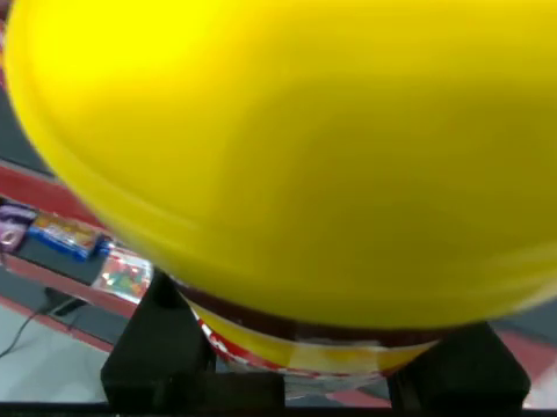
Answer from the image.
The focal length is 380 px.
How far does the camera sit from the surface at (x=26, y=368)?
About 1.143 metres.
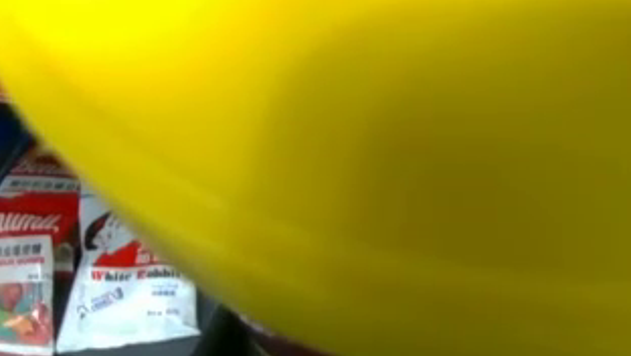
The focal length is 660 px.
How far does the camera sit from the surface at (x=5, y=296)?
About 0.707 metres.
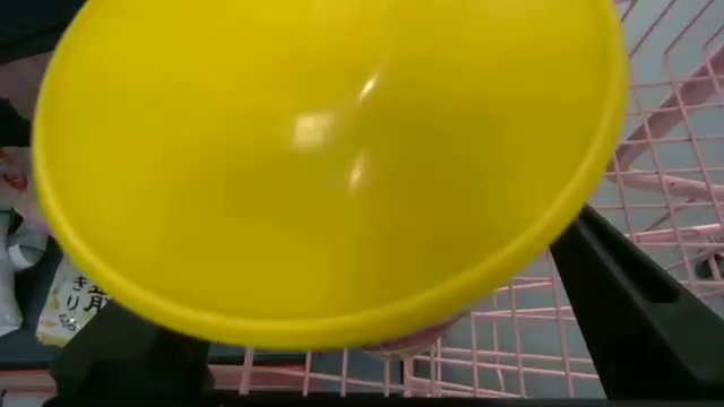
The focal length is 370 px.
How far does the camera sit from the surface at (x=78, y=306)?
About 0.408 metres.
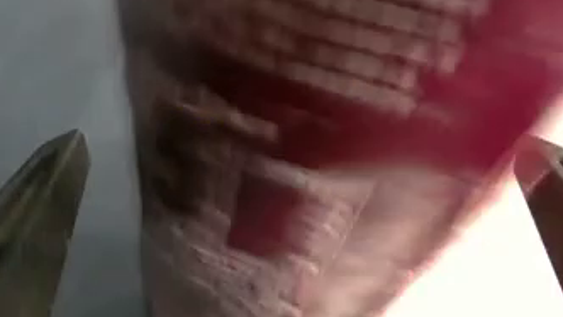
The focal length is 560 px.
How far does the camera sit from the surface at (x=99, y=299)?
About 0.216 metres.
